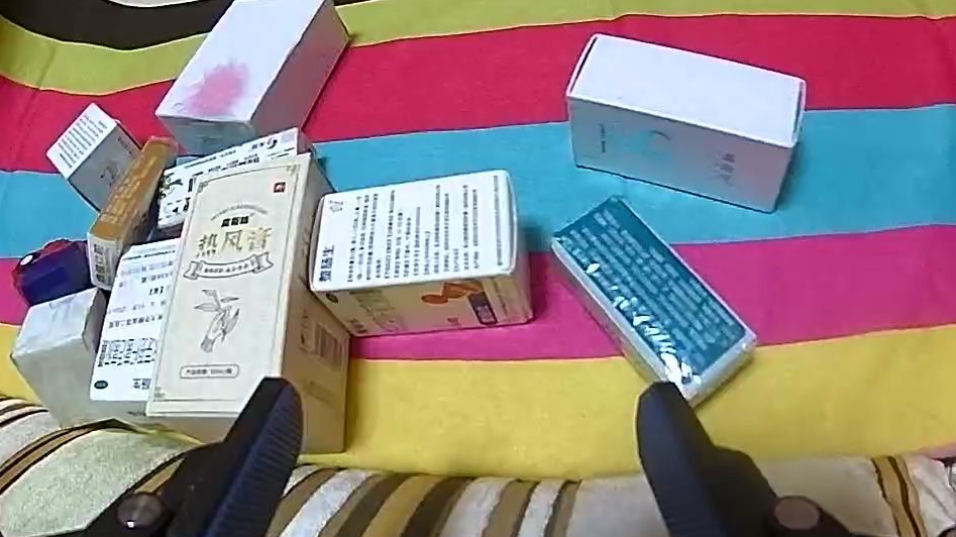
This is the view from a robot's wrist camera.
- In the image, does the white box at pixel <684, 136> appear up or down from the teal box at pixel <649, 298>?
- up
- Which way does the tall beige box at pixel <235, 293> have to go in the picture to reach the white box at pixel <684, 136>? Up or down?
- up
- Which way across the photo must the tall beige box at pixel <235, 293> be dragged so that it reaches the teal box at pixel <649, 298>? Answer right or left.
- right
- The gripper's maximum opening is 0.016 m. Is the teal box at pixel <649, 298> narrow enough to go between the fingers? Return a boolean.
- false
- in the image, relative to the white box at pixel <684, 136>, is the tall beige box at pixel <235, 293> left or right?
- left
